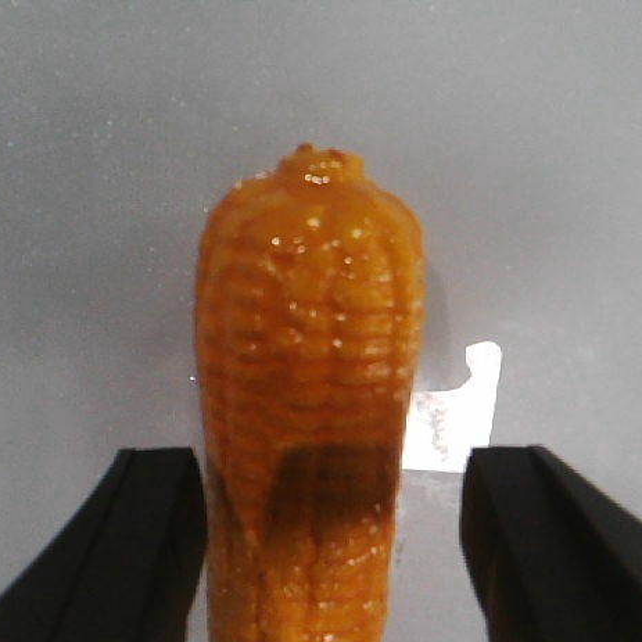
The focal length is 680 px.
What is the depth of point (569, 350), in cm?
16.1
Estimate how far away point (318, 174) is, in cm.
11.6
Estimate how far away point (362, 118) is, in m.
0.148
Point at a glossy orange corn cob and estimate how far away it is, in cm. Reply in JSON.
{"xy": [309, 271], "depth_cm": 11.1}
